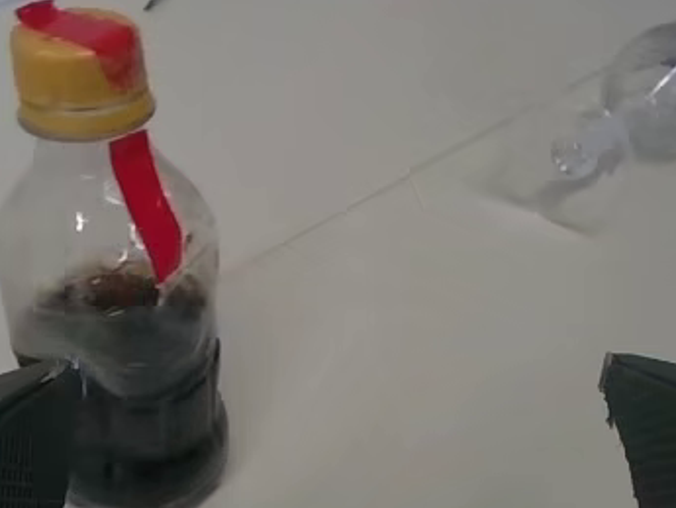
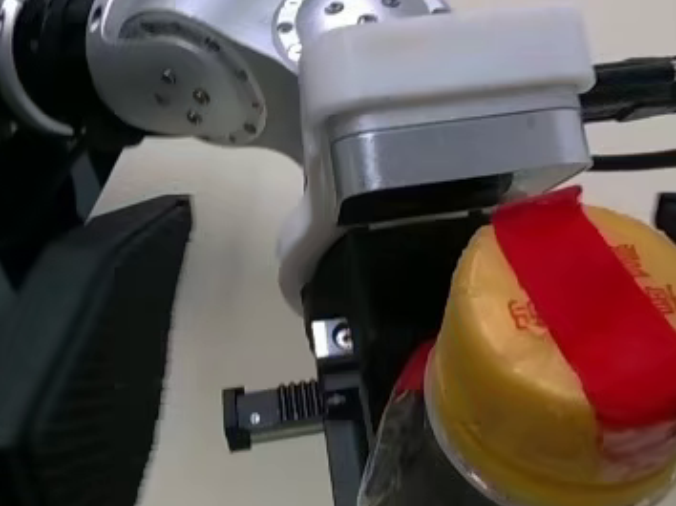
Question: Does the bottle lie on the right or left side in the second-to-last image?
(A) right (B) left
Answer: (B) left

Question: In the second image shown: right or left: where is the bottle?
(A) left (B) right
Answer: (B) right

